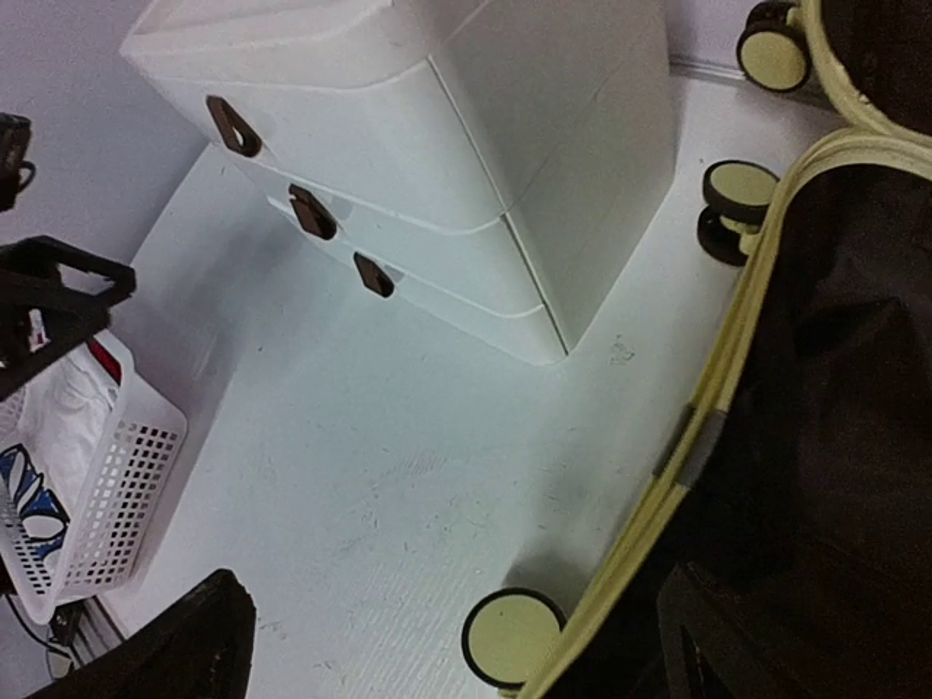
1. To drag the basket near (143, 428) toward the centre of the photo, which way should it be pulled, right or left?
right
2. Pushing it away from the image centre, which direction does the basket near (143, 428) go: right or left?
left
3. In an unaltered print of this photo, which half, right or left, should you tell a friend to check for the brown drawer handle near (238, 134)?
left
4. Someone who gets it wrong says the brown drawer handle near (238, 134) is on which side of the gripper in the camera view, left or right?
right
